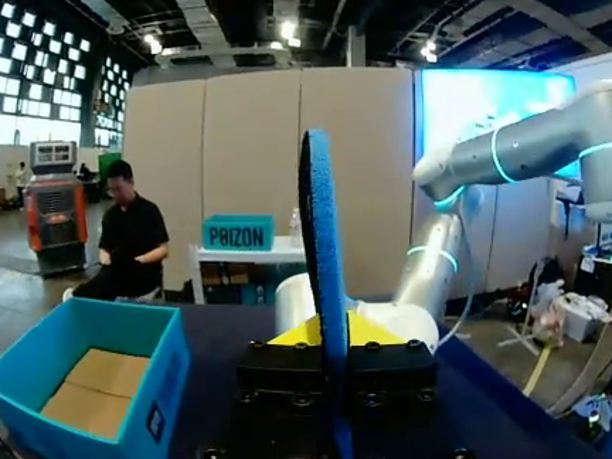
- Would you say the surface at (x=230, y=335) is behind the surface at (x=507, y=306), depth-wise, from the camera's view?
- No
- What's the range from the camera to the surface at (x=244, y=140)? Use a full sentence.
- Looking through the camera, the surface at (x=244, y=140) is about 2.10 metres away.
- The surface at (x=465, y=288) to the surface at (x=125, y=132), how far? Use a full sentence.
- distance from the surface at (x=465, y=288) to the surface at (x=125, y=132) is roughly 3.18 metres
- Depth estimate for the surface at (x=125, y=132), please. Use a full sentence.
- From the lens, the surface at (x=125, y=132) is about 2.10 metres away.
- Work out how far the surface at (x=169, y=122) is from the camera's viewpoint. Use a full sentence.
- The surface at (x=169, y=122) lies at roughly 2.09 metres from the camera.
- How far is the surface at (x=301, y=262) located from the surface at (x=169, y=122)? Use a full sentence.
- Taking depth into account, the surface at (x=301, y=262) and the surface at (x=169, y=122) are 1.50 metres apart.
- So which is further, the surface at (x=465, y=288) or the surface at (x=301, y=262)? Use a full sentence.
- Comparing the surface at (x=301, y=262) and the surface at (x=465, y=288), the more distant object is the surface at (x=465, y=288).
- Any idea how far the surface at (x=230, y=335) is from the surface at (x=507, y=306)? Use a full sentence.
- The real-world distance between the surface at (x=230, y=335) and the surface at (x=507, y=306) is approximately 2.44 metres.
